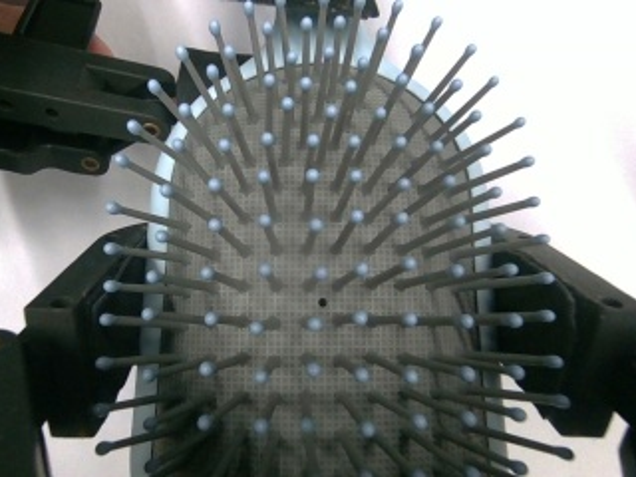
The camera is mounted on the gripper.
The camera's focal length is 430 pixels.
### Give me the depth of the point at (547, 24).
a) 95 mm
b) 162 mm
c) 32 mm
d) 55 mm
b) 162 mm

### What's the distance from my viewpoint to the point at (136, 118)?
a) 60 mm
b) 184 mm
c) 34 mm
d) 105 mm
d) 105 mm

### how far is the point at (547, 24) from the point at (328, 195) in real life
a) 133 mm
b) 66 mm
a) 133 mm

### I want to know how far the point at (617, 30) is from the point at (161, 48).
a) 243 mm
b) 364 mm
c) 545 mm
d) 163 mm
d) 163 mm

### Distance of the point at (454, 303) from the lens?
a) 172 mm
b) 82 mm
b) 82 mm

### How much farther than the point at (328, 195) is the point at (503, 120) from the camera?
a) 76 mm
b) 39 mm
a) 76 mm

### Report the depth value at the point at (617, 30).
a) 265 mm
b) 164 mm
c) 101 mm
b) 164 mm

### From this vantage point, how far off is the point at (161, 48)?
a) 150 mm
b) 80 mm
a) 150 mm

